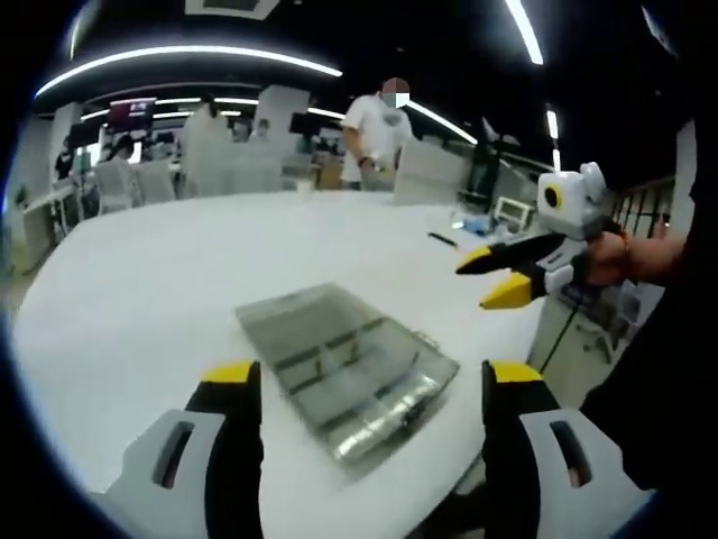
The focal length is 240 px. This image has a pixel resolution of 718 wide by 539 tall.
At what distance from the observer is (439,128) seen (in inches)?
166.22

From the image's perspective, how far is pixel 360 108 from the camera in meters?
1.307

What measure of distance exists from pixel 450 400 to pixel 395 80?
5.749 ft

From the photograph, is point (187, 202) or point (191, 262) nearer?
point (191, 262)

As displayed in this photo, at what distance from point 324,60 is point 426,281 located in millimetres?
4370

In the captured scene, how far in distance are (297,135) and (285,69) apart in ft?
5.436

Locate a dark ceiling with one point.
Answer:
(369, 34)

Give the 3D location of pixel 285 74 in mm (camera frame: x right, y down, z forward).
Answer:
(-1673, -3741, 3479)

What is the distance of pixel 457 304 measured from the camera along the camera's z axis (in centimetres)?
43.5

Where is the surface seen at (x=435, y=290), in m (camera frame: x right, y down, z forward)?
(0.137, 0.059, 0.473)

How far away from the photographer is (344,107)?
405.4cm

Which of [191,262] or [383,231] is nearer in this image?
[191,262]

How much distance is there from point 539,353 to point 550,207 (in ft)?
5.761

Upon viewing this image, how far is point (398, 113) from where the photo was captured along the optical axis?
54.53 inches

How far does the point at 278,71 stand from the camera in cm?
332.8

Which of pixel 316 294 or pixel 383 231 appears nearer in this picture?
pixel 316 294

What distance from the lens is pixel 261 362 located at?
246 millimetres

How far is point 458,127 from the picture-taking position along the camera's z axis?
410.9 centimetres
